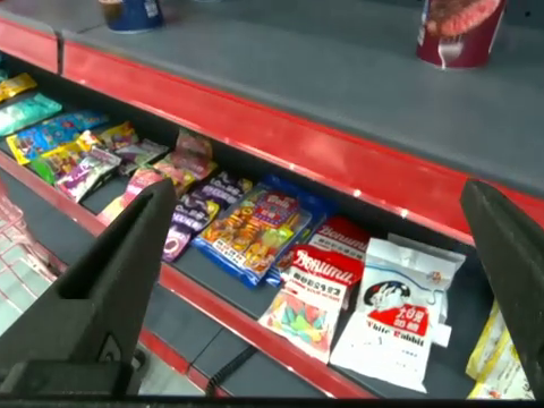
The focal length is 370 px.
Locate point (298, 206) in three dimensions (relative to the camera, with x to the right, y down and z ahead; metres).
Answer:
(0.056, 0.007, 0.755)

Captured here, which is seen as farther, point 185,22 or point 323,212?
point 323,212

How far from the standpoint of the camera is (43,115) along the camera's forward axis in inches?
44.42

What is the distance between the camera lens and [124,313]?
9.1cm

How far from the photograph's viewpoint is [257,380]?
937 mm

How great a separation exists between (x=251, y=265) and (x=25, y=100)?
3.174ft

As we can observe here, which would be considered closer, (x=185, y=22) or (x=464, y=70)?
(x=464, y=70)

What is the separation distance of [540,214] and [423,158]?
75 mm

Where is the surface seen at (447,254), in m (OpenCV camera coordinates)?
(0.306, 0.088, 0.633)

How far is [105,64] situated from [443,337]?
593mm

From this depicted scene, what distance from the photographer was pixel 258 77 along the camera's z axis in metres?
0.335

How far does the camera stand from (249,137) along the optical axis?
0.311m

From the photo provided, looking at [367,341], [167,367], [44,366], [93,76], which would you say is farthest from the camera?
[167,367]

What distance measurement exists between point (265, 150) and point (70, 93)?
1.085 meters

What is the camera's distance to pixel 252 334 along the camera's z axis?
62.0 centimetres

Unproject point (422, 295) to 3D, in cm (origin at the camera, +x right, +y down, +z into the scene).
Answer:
(24.2, 14.7, 58.5)

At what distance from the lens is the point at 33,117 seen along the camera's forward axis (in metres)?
1.119

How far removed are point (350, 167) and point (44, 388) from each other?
0.764ft

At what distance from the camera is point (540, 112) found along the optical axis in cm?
27.8

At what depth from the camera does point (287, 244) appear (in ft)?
2.295

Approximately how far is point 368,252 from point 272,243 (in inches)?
7.03

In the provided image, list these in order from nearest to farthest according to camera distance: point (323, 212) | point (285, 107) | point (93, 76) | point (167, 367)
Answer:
point (285, 107) → point (93, 76) → point (323, 212) → point (167, 367)
